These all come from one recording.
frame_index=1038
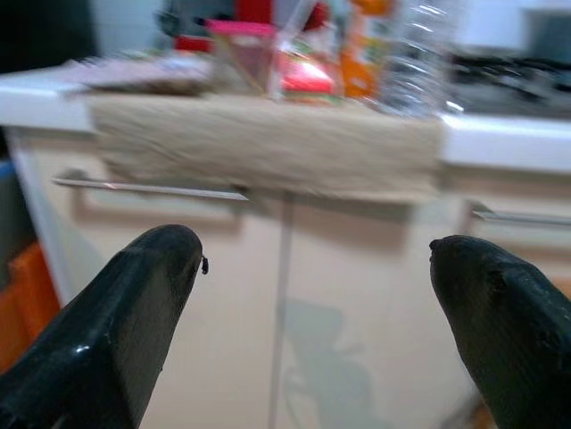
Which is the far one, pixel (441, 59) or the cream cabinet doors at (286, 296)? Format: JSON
{"value": "cream cabinet doors at (286, 296)"}

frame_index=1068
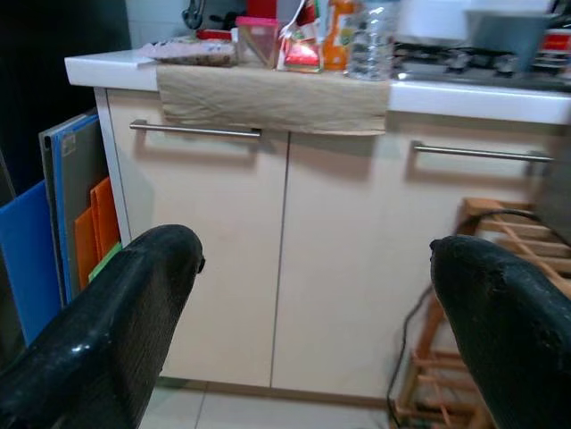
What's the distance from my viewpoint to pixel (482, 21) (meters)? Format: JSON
{"value_m": 0.816}

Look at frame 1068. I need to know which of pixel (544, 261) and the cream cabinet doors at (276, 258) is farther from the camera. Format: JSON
{"value": "cream cabinet doors at (276, 258)"}

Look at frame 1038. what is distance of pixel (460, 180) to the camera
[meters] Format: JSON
{"value_m": 0.351}

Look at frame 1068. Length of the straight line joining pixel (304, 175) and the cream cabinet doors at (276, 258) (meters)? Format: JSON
{"value_m": 0.177}

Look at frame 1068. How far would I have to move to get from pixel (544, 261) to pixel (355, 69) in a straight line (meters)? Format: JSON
{"value_m": 0.364}

